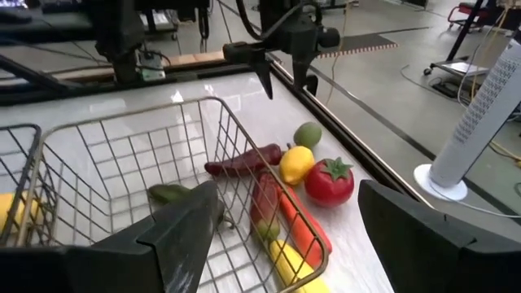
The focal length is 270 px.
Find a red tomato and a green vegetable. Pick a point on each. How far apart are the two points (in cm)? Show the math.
Red tomato: pixel (330, 180), depth ≈ 36.1 cm
Green vegetable: pixel (306, 137), depth ≈ 49.2 cm
Difference in the image plane ≈ 6.5 cm
Depth difference = 49.2 - 36.1 = 13.1 cm
Total distance = sqrt(difference in the image plane^2 + depth difference^2) = sqrt(6.5^2 + 13.1^2) = 14.6 cm
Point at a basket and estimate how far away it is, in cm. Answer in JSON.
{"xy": [98, 183], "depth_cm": 41.4}
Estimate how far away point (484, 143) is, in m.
1.33
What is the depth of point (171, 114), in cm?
57.1
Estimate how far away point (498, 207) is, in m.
1.47
